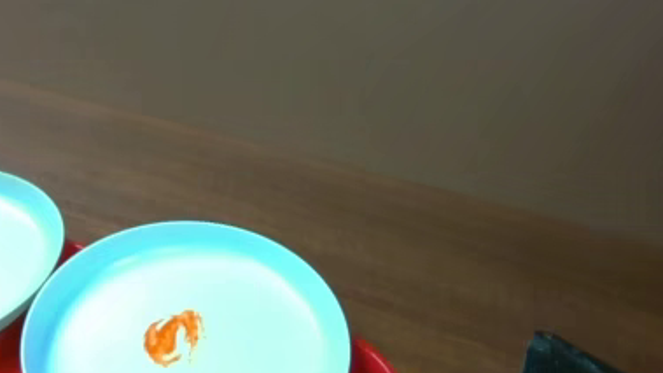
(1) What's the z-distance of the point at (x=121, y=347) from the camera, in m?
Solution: The point at (x=121, y=347) lies at roughly 0.322 m from the camera.
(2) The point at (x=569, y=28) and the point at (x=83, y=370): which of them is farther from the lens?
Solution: Checking the point at (x=569, y=28) against the point at (x=83, y=370), the farther from the camera turns out to be the point at (x=569, y=28).
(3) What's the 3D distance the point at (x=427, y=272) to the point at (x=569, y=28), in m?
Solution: From the point at (x=427, y=272) to the point at (x=569, y=28) it is 0.270 m.
